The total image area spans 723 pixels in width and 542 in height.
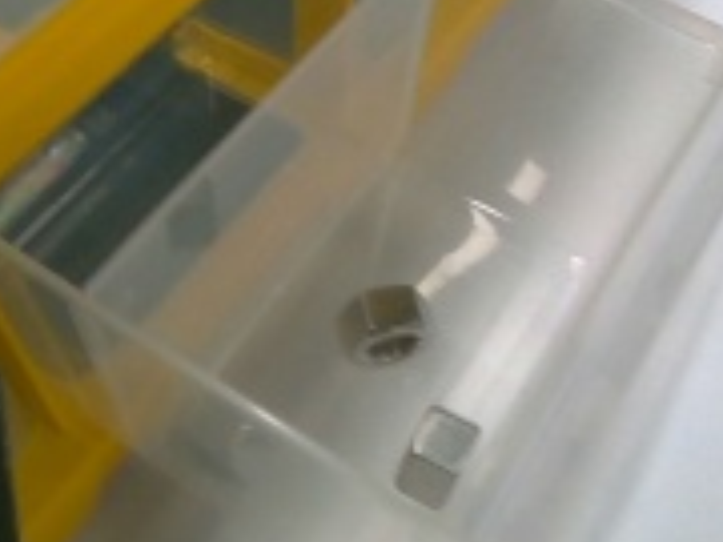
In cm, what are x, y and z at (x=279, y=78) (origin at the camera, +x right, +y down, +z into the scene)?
(-2.4, -5.6, 25.7)

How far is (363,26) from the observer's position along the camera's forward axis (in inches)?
7.38

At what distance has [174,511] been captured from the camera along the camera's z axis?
0.22m

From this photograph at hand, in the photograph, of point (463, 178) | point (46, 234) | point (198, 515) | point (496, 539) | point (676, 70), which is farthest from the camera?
point (463, 178)

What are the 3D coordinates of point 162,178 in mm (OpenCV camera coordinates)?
(-58, -26, 251)

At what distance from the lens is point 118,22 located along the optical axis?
151 millimetres

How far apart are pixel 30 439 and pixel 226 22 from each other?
131 mm

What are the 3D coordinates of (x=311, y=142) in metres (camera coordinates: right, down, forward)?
(-0.012, -0.029, 0.200)

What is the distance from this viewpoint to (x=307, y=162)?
0.669 feet

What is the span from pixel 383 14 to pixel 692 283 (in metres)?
0.13

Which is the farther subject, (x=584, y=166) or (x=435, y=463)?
(x=584, y=166)

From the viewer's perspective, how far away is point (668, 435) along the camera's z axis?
0.786 feet

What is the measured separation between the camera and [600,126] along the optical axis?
29.9 centimetres

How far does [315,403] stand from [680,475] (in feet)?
0.33

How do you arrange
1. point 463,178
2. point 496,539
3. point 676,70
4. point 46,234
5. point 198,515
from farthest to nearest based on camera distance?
point 463,178, point 46,234, point 198,515, point 676,70, point 496,539

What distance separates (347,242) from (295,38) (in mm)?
61

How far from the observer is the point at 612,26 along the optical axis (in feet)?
0.60

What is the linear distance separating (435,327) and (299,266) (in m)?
0.04

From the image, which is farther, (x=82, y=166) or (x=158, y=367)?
(x=82, y=166)

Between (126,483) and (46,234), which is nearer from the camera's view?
(126,483)

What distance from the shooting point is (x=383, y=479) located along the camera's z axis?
0.23m

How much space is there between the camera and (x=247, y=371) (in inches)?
9.44

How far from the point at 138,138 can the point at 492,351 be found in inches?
4.73
